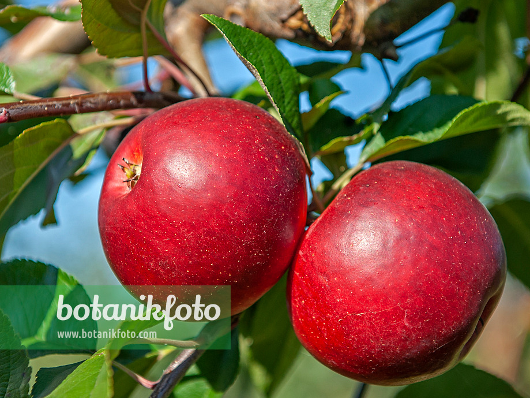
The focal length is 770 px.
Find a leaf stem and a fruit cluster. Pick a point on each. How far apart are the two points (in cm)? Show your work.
Leaf stem: at (178, 59), depth ≈ 31.5 cm
Fruit cluster: at (344, 263), depth ≈ 25.0 cm
Gap across the image ≈ 10.0 cm
Depth gap = 31.5 - 25.0 = 6.5 cm
Straight-line distance = sqrt(gap across the image^2 + depth gap^2) = sqrt(10.0^2 + 6.5^2) = 11.9 cm
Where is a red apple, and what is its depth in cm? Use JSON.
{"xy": [397, 275], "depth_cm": 24.5}
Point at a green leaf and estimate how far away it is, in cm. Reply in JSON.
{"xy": [442, 123], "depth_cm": 28.1}
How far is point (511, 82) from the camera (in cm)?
38.0
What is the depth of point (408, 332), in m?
0.246
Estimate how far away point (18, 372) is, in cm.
26.4
